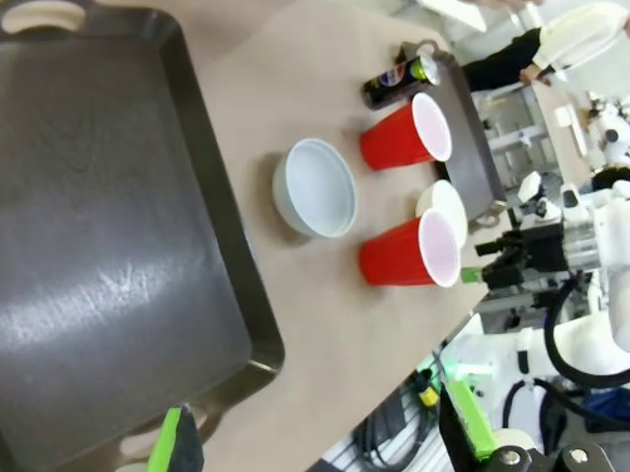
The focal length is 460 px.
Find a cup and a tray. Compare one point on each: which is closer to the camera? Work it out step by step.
Cup: at (413, 134), depth ≈ 56.6 cm
Tray: at (94, 285), depth ≈ 36.1 cm
Compare the depths: 36.1 < 56.6
Answer: tray
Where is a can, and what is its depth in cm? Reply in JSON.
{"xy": [395, 84], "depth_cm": 65.8}
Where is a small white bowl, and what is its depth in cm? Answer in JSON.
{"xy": [313, 183], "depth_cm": 55.5}
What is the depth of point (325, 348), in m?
0.54
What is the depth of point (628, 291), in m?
0.50
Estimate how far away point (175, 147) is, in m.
0.45
